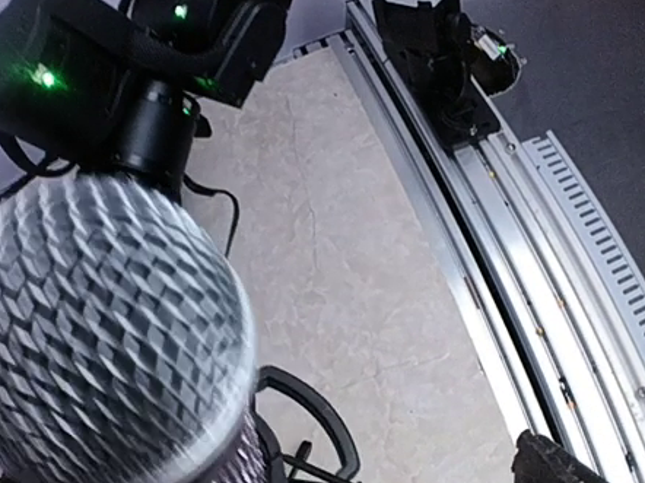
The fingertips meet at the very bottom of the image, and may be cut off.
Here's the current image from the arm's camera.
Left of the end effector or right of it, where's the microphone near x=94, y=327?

left

